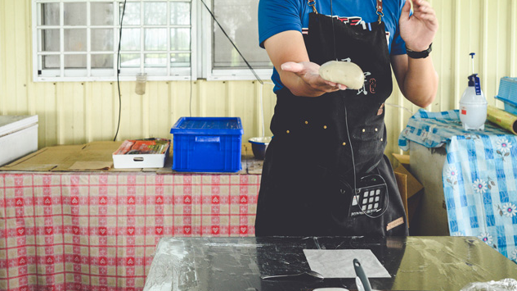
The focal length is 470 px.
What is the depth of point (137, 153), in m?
2.779
